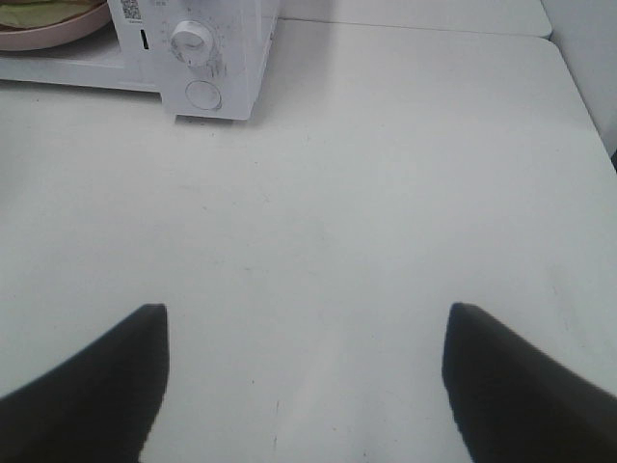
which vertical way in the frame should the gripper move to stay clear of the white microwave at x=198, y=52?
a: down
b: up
a
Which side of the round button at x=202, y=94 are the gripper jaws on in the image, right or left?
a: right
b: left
a
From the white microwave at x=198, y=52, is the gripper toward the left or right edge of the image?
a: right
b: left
a
